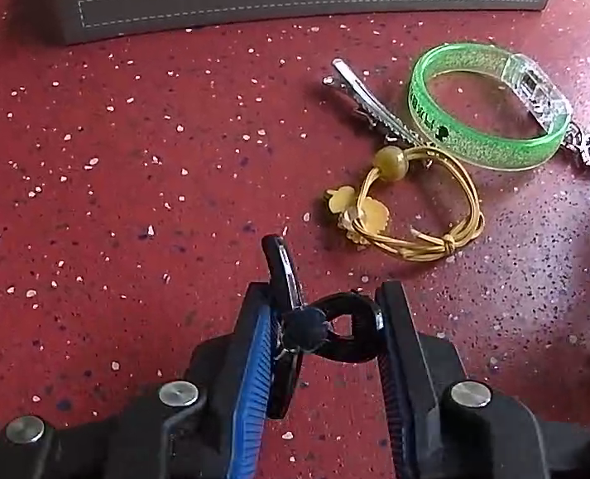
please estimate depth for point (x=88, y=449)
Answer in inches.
2.9
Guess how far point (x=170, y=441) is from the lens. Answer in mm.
72
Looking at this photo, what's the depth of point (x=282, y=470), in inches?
5.5
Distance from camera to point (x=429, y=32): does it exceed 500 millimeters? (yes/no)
No.
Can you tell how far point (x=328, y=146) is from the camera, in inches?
7.9
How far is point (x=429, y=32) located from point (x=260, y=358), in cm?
21.4
